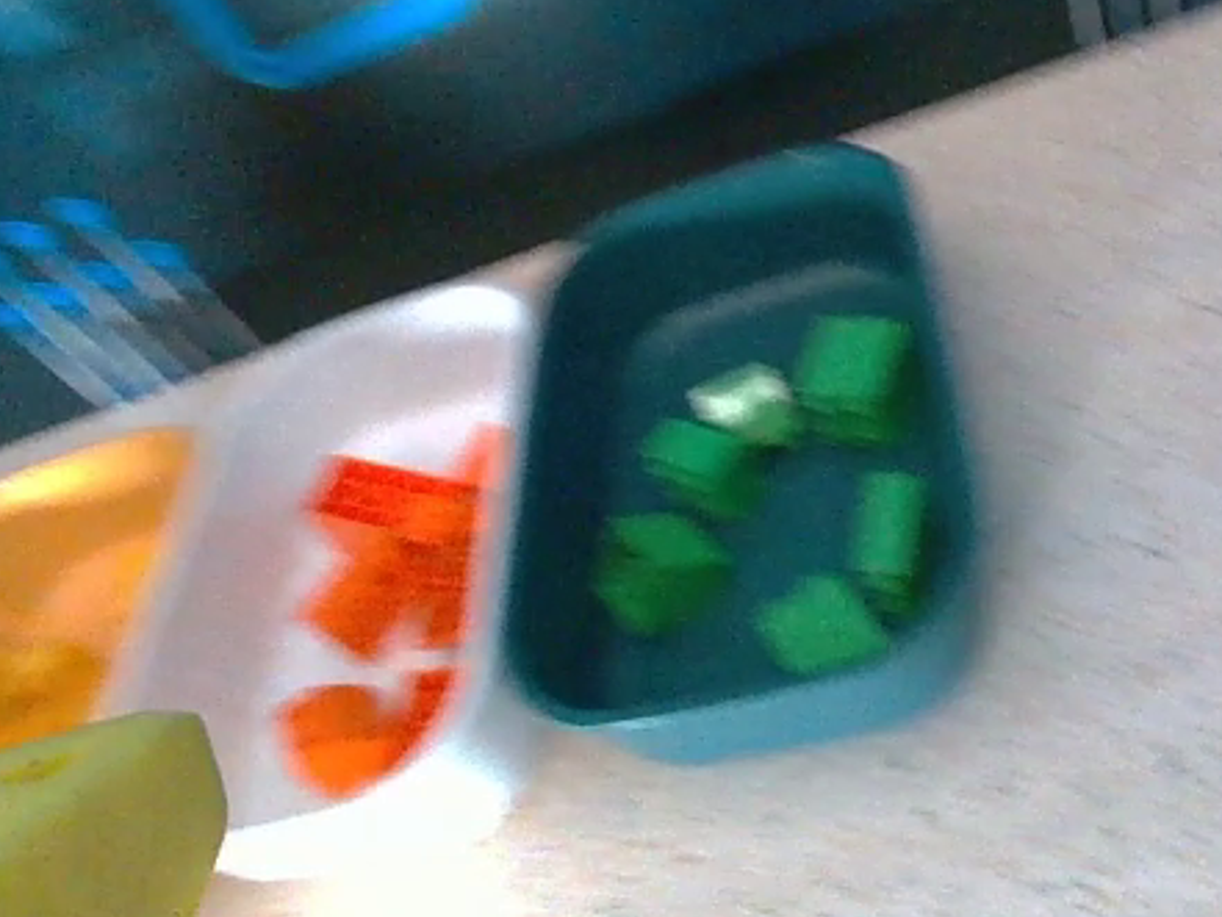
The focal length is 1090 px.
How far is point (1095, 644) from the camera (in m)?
0.346
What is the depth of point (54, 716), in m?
0.479
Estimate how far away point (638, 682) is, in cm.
39.6
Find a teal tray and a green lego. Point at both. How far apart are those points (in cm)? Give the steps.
Teal tray: at (696, 283), depth: about 50.1 cm
Green lego: at (816, 630), depth: about 36.4 cm
Difference in the image plane: about 13.4 cm
Depth difference = 50.1 - 36.4 = 13.7 cm
Distance = sqrt(difference in the image plane^2 + depth difference^2) = sqrt(13.4^2 + 13.7^2) = 19.2 cm
